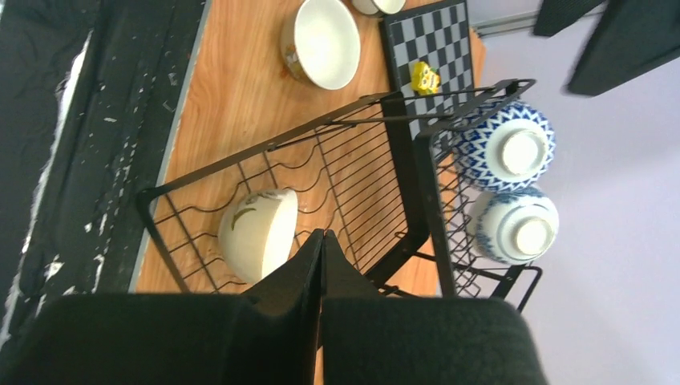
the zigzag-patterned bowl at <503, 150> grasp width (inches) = 4.5
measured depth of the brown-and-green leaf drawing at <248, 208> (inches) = 14.3
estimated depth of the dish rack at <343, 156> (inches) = 22.4
